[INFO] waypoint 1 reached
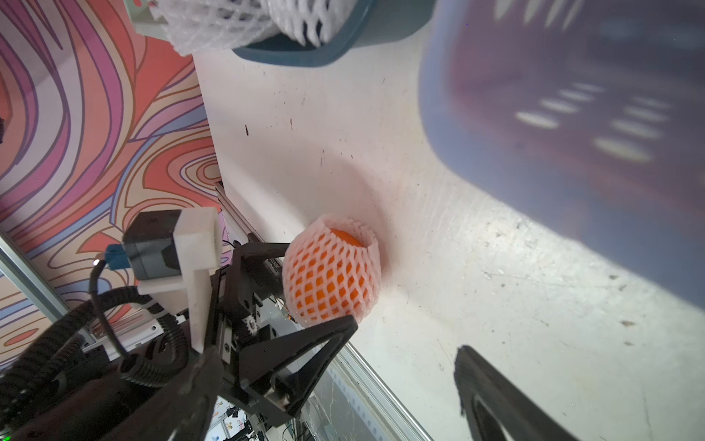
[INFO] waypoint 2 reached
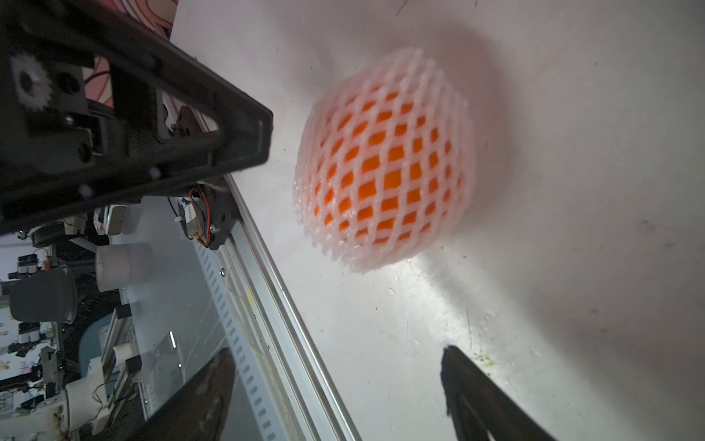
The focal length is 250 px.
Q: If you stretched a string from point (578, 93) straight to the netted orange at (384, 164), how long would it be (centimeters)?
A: 9.5 cm
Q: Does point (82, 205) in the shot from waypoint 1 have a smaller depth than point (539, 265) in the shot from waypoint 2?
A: no
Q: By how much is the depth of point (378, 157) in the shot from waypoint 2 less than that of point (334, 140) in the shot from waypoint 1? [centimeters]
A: 12.1 cm
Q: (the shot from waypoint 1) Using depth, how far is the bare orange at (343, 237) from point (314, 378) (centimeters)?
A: 10.6 cm
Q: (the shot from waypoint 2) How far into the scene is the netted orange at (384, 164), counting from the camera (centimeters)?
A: 9.5 cm
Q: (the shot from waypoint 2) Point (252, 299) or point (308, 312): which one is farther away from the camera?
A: point (252, 299)
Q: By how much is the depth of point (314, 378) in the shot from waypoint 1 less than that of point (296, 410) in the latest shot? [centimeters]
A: 3.4 cm
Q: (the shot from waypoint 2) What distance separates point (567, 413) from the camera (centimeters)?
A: 11.4 cm
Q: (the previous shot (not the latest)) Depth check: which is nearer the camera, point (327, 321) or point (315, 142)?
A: point (327, 321)
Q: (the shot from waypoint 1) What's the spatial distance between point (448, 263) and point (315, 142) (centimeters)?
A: 15.6 cm
